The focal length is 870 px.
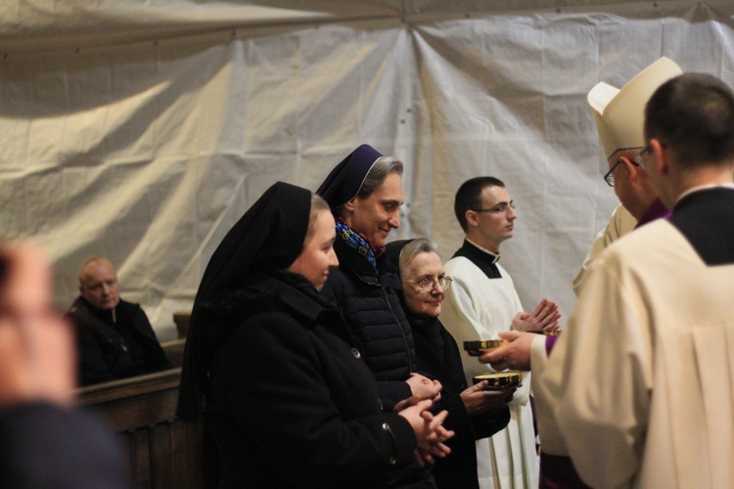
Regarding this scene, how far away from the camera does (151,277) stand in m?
6.21

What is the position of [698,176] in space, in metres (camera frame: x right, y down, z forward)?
(0.87, -0.18, 2.28)

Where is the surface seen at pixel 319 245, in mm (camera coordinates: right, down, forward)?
(-156, 5, 2863)

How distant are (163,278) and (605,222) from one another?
310cm

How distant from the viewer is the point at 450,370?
13.0 feet

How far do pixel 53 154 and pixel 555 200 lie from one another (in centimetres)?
360

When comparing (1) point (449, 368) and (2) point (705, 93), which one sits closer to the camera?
(2) point (705, 93)

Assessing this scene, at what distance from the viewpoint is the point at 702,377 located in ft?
7.16

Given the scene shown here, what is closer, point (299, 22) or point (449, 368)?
point (449, 368)

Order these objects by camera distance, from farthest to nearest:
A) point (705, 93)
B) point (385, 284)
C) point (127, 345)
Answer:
point (127, 345) > point (385, 284) > point (705, 93)

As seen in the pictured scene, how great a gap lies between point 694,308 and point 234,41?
4.61m

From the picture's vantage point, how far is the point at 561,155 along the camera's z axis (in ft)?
19.6

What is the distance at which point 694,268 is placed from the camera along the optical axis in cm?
218

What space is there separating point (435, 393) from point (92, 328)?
2786 mm

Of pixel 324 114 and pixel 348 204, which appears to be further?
pixel 324 114

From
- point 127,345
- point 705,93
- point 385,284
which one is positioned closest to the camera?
point 705,93

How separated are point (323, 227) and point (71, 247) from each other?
12.9 ft

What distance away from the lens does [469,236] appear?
5598 mm

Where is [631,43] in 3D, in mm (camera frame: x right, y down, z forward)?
(1784, -1355, 5871)

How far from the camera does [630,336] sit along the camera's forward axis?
2.17 m

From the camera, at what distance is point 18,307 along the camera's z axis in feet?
2.68

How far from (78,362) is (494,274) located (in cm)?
261

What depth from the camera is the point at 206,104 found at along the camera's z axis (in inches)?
242
